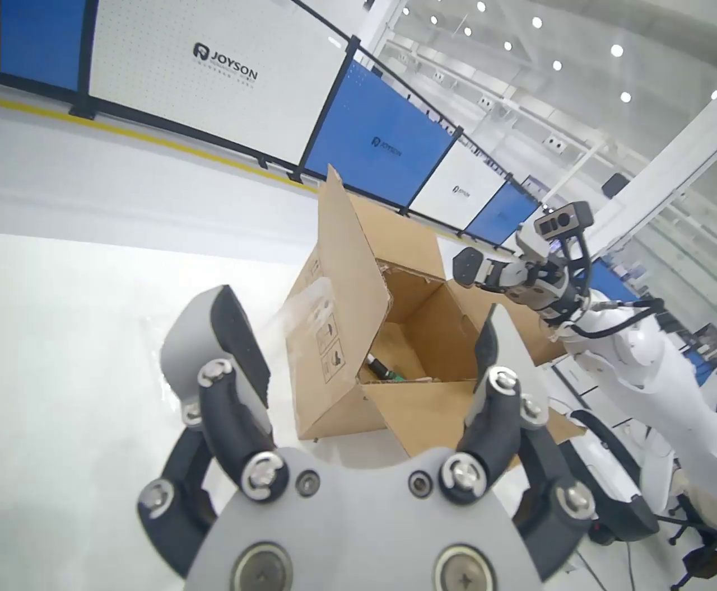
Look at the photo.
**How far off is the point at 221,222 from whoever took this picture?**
5.0 ft.

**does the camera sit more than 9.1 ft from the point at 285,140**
No.

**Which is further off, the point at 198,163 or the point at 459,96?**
The point at 459,96.

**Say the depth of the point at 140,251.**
1.3 ft.

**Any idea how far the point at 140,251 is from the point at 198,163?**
5.8 ft.

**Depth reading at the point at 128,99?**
5.0 ft.

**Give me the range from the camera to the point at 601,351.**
1.1 ft.

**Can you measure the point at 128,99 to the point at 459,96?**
23.8 ft.

